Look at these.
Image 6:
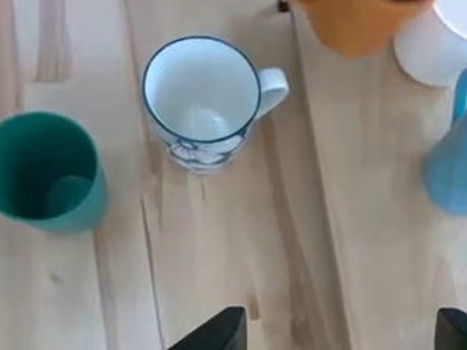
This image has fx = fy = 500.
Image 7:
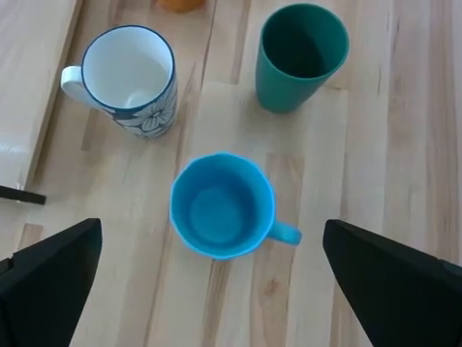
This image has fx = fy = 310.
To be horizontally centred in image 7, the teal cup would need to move left.
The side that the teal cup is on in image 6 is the left.
